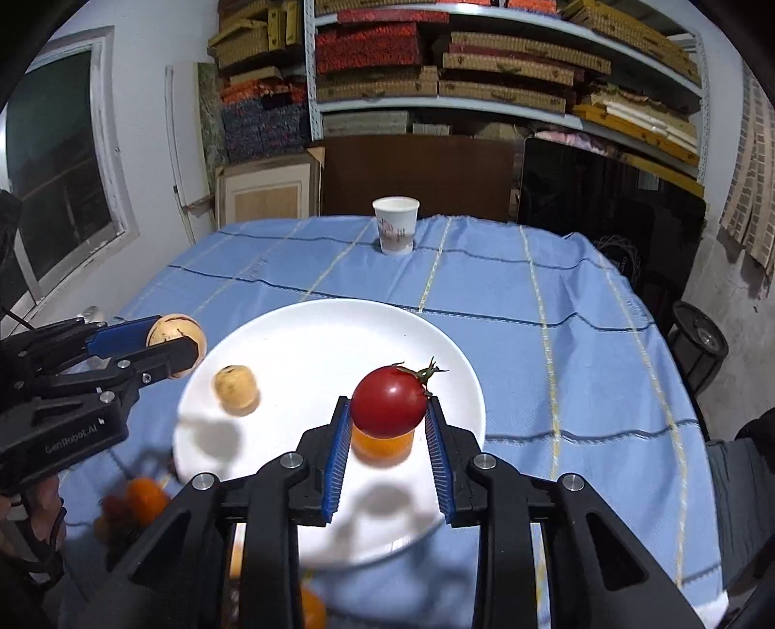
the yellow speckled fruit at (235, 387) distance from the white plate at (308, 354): 8.8 centimeters
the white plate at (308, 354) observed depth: 29.2 centimeters
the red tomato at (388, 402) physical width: 2.7 centimeters
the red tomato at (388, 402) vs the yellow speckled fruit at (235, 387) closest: the red tomato
